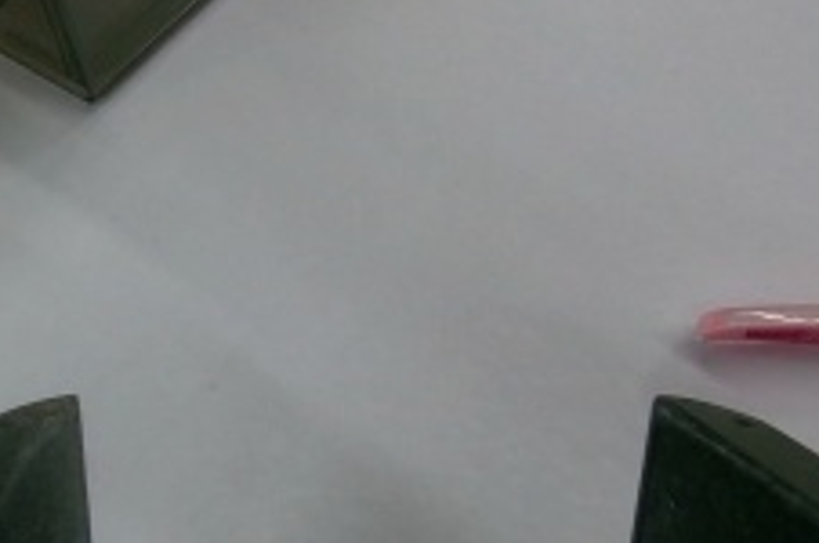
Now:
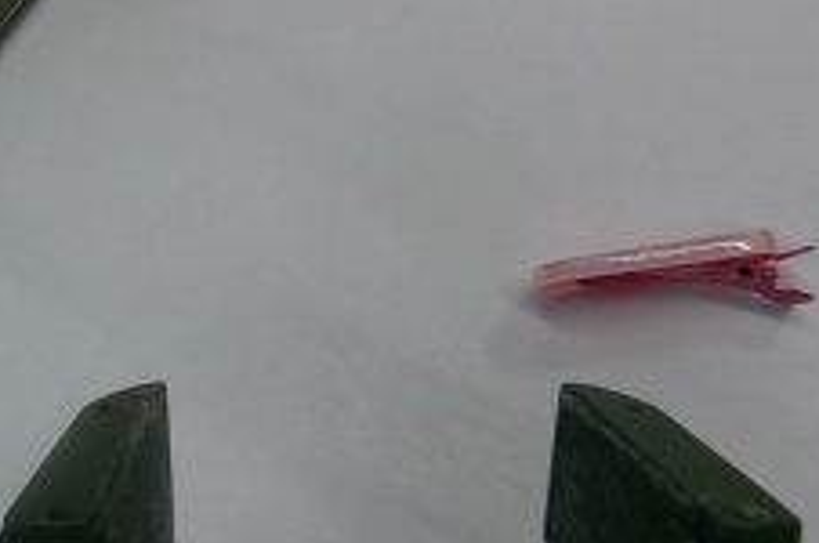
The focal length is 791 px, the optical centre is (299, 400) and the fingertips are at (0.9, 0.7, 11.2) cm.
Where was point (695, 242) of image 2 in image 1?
out of view
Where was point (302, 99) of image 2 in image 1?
[466, 125]
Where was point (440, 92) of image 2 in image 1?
[606, 136]
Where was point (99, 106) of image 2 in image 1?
[260, 108]
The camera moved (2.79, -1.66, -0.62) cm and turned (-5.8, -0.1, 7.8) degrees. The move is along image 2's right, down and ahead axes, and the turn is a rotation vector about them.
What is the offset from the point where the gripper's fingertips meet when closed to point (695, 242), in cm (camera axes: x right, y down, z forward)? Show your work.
Same point in image 1: out of view, so can't triangulate
Estimated depth ≈ 15.9 cm
Right of the camera = (x - centre x) · depth / focal length = (695 - 299) · 15.9 / 791 = 8.0 cm
Down from the camera = (y - centre y) · depth / focal length = (242 - 400) · 15.9 / 791 = -3.2 cm
From the fingertips = (right, down, depth) - fingertips = (8.0, -3.2, 15.9) - (0.9, 0.7, 11.2) = (7.1, -3.9, 4.7) cm
If I closed now, would that point be between the fingertips? no
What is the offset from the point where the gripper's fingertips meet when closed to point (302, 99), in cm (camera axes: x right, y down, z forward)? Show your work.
Same point in image 1: (466, 125)
Lens distortion: small
With the camera's turn undone = (466, 125) rotated by (5.8, 0.1, -7.8) degrees = (429, 10)
Disparity in x = 429 - 302 = 127 px
Pixels from centre = 429 - 299 = 130 px
Depth = (focal length · move right - pixels from centre · move ahead) / disparity = (791 · 2.79 - 130 · (-0.62)) / 127 = (2206.89 - (-80.6)) / 127 = 2287.49 / 127 = 18.0 cm
Right of the camera = (x - centre x) · depth / focal length = (302 - 299) · 18.0 / 791 = 0.1 cm
Down from the camera = (y - centre y) · depth / focal length = (99 - 400) · 18.0 / 791 = -6.8 cm
From the fingertips = (right, down, depth) - fingertips = (0.1, -6.8, 18.0) - (0.9, 0.7, 11.2) = (-0.8, -7.5, 6.8) cm
If I closed now, would that point be between the fingertips? no
